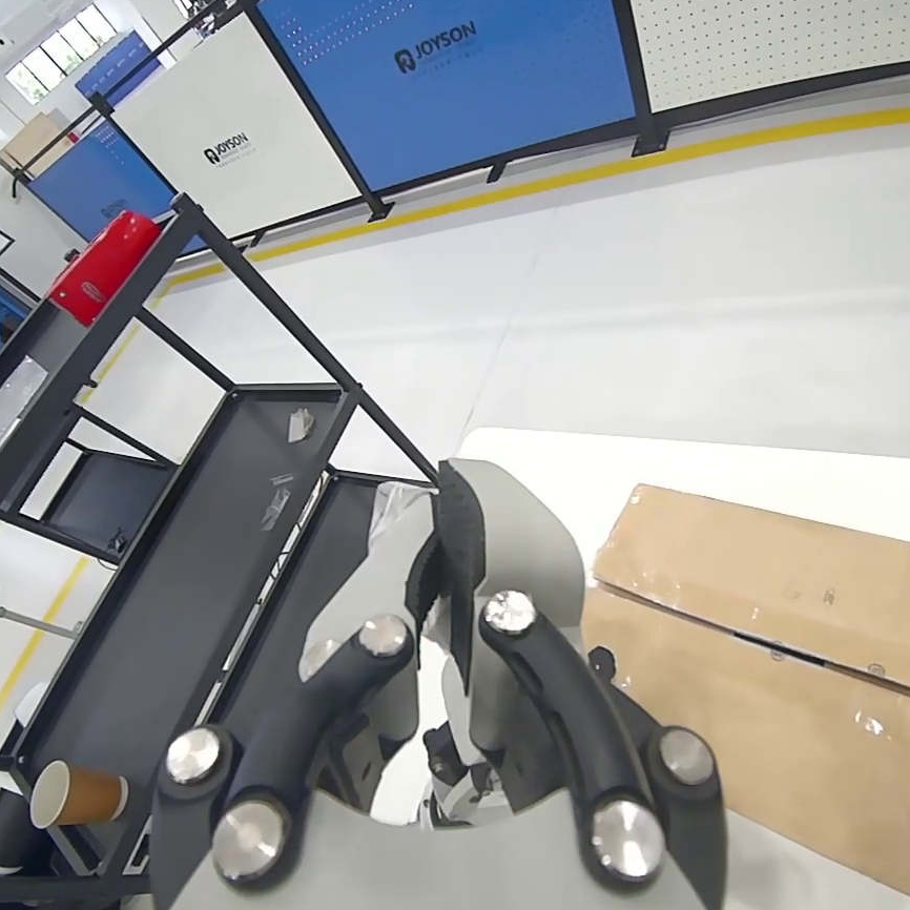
(1) How broad is the paper cup located at column 69, row 793? Use a full sentence.
Solution: A grasp on the paper cup located at column 69, row 793 requires a jaw opening of about 7.4 cm.
(2) The box located at column 811, row 646 is how far from the black rack located at column 247, row 539? Use a full sentence.
Solution: The actual distance between the black rack located at column 247, row 539 and the box located at column 811, row 646 is close to 73.5 cm.
(3) Measure longest side of the paper cup located at column 69, row 793. Use a full sentence.
Solution: In the real world, the longest dimension of the paper cup located at column 69, row 793 is about 11.9 cm.
(4) What's the distance from my viewpoint to the box located at column 811, row 646? Use a full sentence.
Solution: The z-distance from the camera to the box located at column 811, row 646 is 37.2 cm.
(5) Which one's nearer, the paper cup located at column 69, row 793 or the perforated board located at column 737, row 3? Use a full sentence.
Solution: Comparing the paper cup located at column 69, row 793 with the perforated board located at column 737, row 3, the nearer to the camera is the paper cup.
